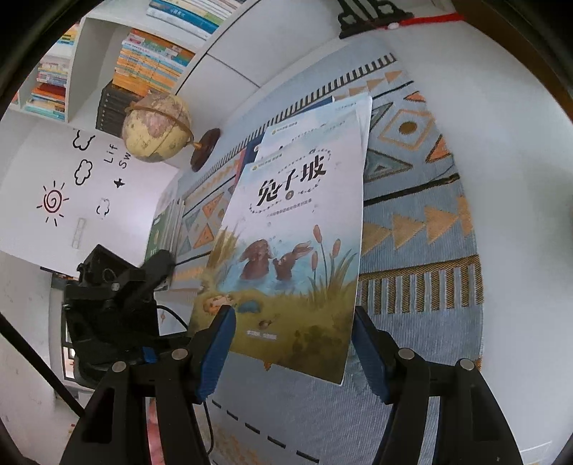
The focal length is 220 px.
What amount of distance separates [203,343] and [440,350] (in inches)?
5.24

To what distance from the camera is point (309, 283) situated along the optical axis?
0.154m

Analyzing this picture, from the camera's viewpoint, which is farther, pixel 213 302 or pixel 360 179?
pixel 213 302

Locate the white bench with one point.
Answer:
(516, 150)

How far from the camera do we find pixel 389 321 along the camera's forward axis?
0.133 m

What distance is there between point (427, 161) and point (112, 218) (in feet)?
6.428

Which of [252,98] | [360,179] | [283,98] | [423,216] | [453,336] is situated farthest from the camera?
[252,98]

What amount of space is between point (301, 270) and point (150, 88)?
703 millimetres

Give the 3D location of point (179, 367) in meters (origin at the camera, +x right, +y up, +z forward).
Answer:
(-0.041, -0.044, 0.068)

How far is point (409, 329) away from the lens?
12.1cm

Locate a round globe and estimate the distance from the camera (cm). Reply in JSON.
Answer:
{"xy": [156, 131], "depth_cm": 37.2}

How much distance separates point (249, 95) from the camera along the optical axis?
46.0 cm

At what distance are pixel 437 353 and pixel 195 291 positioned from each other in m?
0.352

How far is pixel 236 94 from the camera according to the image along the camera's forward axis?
1.496ft

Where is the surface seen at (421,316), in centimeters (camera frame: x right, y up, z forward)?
(8.4, -4.1, 11.9)

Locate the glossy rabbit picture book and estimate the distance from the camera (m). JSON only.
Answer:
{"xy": [287, 250], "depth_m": 0.179}

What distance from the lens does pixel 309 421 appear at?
0.148 meters

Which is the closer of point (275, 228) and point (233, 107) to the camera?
point (275, 228)

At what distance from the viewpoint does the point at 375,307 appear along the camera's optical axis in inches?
5.61

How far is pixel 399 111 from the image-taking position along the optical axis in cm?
15.9
